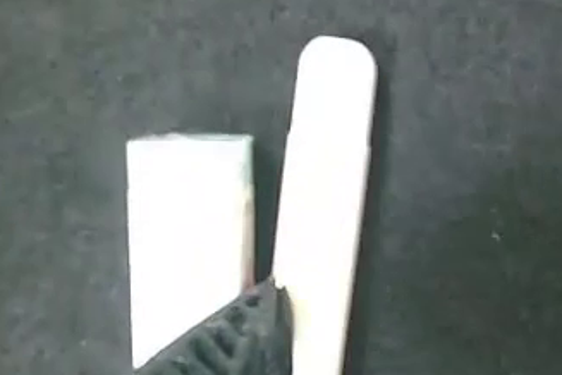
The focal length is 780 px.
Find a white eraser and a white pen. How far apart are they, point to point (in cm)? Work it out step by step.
White eraser: pixel (189, 245), depth ≈ 12.2 cm
White pen: pixel (318, 252), depth ≈ 12.6 cm
Offset in the image plane ≈ 2.0 cm
Depth offset = 12.6 − 12.2 = 0.4 cm
Straight-line distance = √(offset in the image plane² + depth offset²) = √(2.0² + 0.4²) = 2.0 cm
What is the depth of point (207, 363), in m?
0.11
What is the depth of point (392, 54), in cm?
12.2
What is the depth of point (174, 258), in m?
0.12
